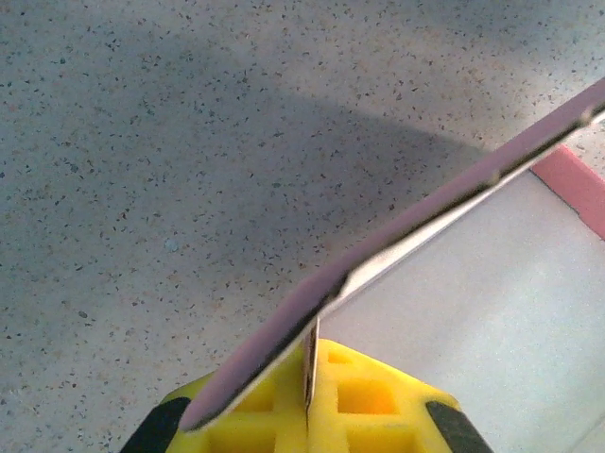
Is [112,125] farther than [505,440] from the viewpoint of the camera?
No

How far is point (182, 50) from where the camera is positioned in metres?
0.220

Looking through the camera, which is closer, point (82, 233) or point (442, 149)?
point (82, 233)

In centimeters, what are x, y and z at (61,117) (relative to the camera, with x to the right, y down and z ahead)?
(-14.0, -6.3, 21.2)

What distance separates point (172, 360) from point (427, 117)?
22.0 centimetres

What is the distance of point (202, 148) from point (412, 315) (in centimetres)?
16.5

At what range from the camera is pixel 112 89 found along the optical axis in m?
0.215

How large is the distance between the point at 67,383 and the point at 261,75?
216mm

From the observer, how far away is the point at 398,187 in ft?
0.772

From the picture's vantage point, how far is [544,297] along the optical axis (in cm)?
23.8

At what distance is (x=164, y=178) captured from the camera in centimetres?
21.9

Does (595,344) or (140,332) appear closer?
(140,332)

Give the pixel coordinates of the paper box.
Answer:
(425, 222)

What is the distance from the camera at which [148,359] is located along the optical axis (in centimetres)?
21.7

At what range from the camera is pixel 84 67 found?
0.701ft

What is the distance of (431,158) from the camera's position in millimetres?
238

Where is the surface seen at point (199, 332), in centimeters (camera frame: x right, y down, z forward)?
(-6.1, 6.4, 22.0)

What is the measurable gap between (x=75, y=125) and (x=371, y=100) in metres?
0.180
